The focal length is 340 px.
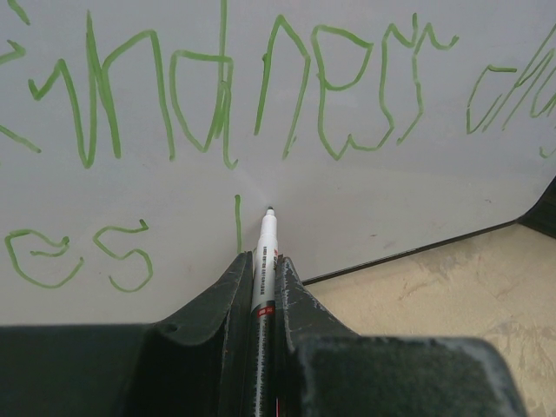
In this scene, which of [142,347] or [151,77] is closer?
[142,347]

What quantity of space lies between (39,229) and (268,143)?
0.349 feet

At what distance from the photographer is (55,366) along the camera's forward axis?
32 mm

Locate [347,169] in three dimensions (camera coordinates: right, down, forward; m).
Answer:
(0.036, -0.023, 0.189)

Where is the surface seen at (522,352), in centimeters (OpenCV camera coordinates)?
(19.3, 11.4, 27.1)

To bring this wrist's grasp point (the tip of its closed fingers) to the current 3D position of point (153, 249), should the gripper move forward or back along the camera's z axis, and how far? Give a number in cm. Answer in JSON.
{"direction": "forward", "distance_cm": 2.7}

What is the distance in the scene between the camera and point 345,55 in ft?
0.469

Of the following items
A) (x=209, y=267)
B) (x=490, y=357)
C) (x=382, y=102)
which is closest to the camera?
(x=490, y=357)

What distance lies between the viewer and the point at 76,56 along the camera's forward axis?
10.9 centimetres

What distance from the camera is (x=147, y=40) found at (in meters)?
0.114

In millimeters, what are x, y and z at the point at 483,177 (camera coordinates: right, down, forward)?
(146, -25, 246)

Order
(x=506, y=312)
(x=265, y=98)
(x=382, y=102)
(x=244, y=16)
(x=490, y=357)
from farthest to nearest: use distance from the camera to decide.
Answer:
1. (x=506, y=312)
2. (x=382, y=102)
3. (x=265, y=98)
4. (x=244, y=16)
5. (x=490, y=357)

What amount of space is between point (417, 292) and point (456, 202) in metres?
0.085

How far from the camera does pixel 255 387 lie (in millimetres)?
90

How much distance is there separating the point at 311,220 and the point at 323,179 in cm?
3.1

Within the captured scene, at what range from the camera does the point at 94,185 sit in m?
0.140

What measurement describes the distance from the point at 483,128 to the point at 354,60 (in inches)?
4.42

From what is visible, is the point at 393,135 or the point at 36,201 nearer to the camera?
the point at 36,201

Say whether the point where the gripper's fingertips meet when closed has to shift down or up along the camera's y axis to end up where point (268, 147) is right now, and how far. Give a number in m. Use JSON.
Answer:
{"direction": "up", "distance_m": 0.055}

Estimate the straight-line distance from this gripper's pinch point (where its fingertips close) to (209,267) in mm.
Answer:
64

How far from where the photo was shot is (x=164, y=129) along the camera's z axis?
13.5 centimetres

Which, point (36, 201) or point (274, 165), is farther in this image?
point (274, 165)

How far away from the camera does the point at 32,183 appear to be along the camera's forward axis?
130 millimetres

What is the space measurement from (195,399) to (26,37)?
0.114m

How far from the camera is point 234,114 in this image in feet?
0.467

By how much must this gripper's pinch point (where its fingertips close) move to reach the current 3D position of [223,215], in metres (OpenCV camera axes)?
(-0.023, -0.022, 0.030)

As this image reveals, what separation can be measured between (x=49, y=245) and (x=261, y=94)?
115 mm
